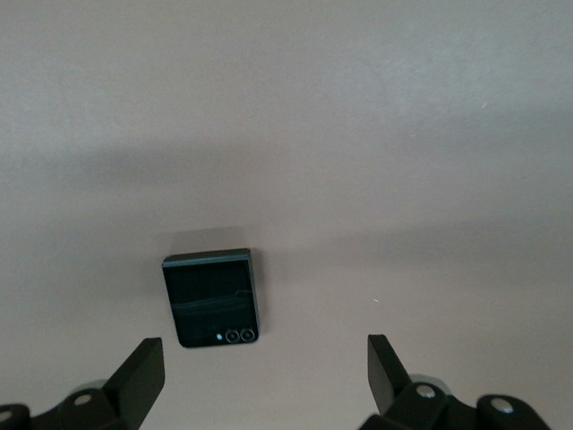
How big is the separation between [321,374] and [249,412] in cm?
8.2

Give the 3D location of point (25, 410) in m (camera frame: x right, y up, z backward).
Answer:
(-0.076, -0.056, -0.099)

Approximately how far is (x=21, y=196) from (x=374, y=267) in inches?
11.58

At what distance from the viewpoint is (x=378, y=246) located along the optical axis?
0.961ft

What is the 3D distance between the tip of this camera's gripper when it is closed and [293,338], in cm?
16.1

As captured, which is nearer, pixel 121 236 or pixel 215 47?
pixel 215 47

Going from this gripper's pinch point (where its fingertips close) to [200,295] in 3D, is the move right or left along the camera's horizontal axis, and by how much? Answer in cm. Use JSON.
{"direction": "left", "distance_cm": 6.2}

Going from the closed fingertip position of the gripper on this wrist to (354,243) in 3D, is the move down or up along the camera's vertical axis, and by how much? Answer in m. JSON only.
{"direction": "up", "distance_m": 0.037}

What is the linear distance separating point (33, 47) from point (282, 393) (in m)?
0.351

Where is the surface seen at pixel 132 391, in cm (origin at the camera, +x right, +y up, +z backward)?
(-5.4, -6.1, -12.0)

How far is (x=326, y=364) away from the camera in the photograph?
1.061 feet

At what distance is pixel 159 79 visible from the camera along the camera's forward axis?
25.4cm

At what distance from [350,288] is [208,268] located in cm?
12.3

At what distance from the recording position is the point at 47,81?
0.828 ft

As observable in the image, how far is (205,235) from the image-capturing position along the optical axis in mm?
287

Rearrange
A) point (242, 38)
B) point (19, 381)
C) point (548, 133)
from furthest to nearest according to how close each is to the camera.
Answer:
point (19, 381) > point (548, 133) > point (242, 38)

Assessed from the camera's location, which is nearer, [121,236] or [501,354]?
[121,236]

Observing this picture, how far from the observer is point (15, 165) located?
0.268 meters

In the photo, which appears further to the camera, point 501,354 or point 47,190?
point 501,354

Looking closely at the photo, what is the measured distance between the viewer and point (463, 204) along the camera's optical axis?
11.21 inches

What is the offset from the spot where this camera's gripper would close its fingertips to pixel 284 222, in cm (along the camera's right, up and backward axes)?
(0.7, 5.5, -12.2)

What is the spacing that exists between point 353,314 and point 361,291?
2.4cm

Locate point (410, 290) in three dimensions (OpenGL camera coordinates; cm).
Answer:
(10.7, -6.5, -30.5)

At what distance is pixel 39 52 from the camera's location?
0.811 feet

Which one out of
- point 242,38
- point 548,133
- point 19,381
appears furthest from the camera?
point 19,381

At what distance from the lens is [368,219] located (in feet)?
0.939

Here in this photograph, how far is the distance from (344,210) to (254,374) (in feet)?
0.582
